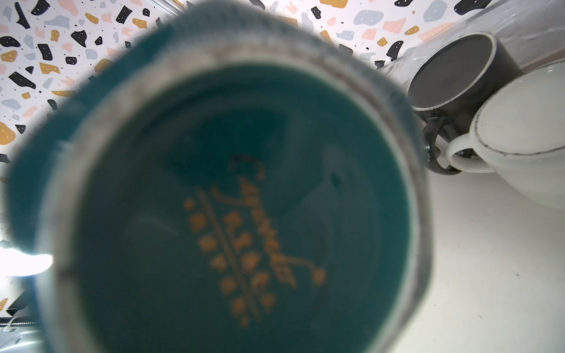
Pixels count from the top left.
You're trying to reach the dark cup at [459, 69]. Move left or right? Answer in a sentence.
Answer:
Compared with the jaws, the dark cup at [459, 69] is off to the right.
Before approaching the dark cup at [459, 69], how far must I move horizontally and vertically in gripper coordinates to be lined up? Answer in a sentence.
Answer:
To center the dark cup at [459, 69] on the tool axis, the gripper moves 17.1 centimetres right and 8.8 centimetres up.
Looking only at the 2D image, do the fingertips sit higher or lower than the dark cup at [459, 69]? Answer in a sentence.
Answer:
The fingertips are lower in the 2D image.
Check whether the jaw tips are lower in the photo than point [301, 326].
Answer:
No.
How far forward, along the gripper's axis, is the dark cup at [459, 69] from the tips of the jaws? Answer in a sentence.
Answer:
Counting only the direction the gripper points, the dark cup at [459, 69] is ahead of the jaw tips by 15.0 centimetres.
